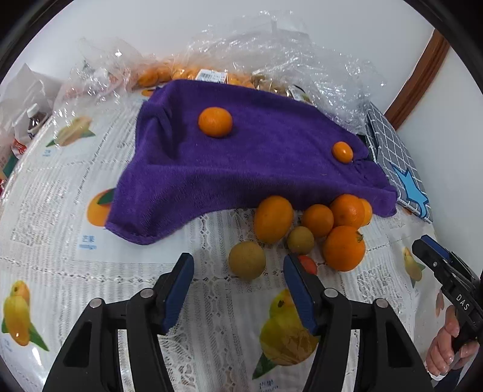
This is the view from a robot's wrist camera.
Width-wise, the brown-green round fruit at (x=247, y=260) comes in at 25 millimetres.
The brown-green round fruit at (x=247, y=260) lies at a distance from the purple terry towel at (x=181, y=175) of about 74 millimetres.
